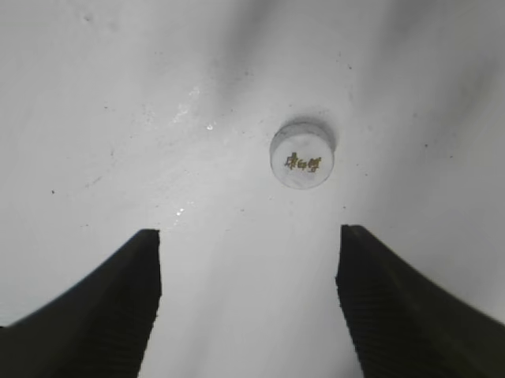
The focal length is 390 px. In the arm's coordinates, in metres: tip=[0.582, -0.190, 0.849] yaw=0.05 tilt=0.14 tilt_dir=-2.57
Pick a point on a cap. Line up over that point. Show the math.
Cap: at (302, 154)
Spot straight below the gripper: (266, 155)
Gap right in the image: about 0.016 m
Gap up in the image: about 0.008 m
Image right, in the arm's axes = (cos(yaw), sin(yaw)) = (cos(0.05), sin(0.05)) = (0.999, 0.050)
Image up, in the arm's axes = (-sin(yaw), cos(yaw)) = (-0.050, 0.999)
Move = gap right * image right + gap up * image up = 0.016 * (0.999, 0.050) + 0.008 * (-0.050, 0.999) = (0.016, 0.009) m
Target = tip + move = (0.582, -0.190) + (0.016, 0.009) = (0.598, -0.181) m
Distance to move = sqrt(0.016^2 + 0.009^2) = 0.018 m
Lined up before the move (within 0.02 m)? 0.018 < 0.02, so yes
